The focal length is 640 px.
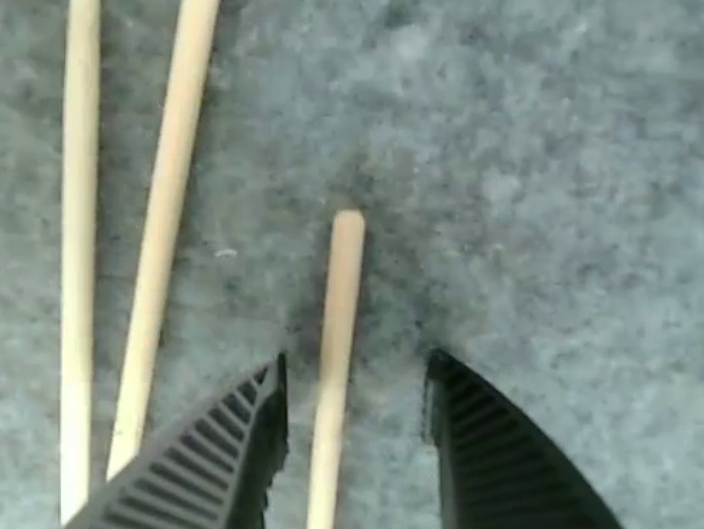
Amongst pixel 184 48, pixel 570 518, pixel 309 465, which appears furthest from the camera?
pixel 309 465

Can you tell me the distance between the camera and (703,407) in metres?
0.126

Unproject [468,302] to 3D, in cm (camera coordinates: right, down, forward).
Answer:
(2.2, 0.7, 12.0)

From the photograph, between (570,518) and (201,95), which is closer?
(570,518)

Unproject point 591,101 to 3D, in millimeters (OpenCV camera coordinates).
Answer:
(40, -27, 108)

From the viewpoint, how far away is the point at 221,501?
0.087 m

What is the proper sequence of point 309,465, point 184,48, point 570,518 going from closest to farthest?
point 570,518, point 184,48, point 309,465

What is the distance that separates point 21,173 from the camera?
0.116 m

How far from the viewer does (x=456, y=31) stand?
0.346 feet

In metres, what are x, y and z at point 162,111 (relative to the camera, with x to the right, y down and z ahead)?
(-0.033, -0.027, 0.112)

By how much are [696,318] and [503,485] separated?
56 millimetres

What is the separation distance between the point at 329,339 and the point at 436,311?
2.1cm

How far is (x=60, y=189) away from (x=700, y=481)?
0.138m

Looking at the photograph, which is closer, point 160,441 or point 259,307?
point 160,441

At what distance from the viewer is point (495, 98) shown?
0.356 ft

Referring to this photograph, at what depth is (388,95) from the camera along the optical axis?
0.358ft

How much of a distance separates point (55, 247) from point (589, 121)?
0.325ft

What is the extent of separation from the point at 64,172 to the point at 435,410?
0.261 feet

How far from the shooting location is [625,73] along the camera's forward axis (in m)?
0.106

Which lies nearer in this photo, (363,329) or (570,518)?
(570,518)

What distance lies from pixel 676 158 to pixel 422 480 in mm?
78

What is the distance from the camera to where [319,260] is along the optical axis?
0.119m

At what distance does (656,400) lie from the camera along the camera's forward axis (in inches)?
4.94
